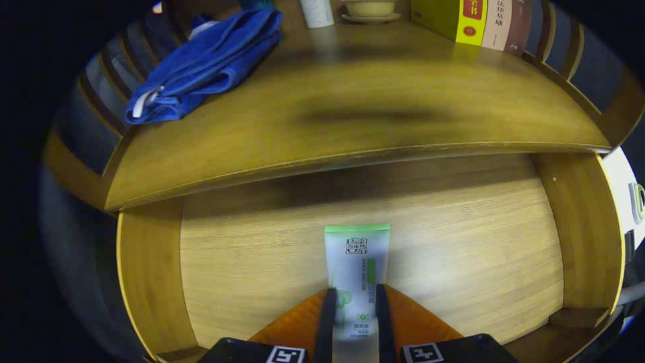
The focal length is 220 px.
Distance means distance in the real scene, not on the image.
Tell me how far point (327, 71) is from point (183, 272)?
312mm

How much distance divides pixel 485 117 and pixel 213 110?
247mm

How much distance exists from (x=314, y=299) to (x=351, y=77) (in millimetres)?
209

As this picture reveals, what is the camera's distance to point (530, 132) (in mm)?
112

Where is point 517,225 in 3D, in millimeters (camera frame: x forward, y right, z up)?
(154, 200, -47)

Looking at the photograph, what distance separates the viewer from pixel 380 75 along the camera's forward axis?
0.562 ft

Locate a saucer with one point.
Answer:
(371, 19)

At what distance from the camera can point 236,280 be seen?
0.200 meters

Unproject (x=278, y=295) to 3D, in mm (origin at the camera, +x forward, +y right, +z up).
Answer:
(187, -48, -128)

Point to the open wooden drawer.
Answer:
(470,250)

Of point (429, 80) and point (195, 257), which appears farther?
point (195, 257)

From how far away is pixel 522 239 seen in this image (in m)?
0.148

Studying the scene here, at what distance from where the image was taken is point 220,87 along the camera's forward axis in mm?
194

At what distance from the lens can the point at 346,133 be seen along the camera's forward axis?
0.467 feet

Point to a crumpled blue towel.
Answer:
(203, 67)

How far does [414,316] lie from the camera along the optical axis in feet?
0.300

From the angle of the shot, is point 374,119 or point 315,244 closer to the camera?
point 374,119

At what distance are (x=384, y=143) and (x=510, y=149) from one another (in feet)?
0.329

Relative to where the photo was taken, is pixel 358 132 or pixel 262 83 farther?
pixel 262 83

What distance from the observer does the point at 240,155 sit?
0.512 ft
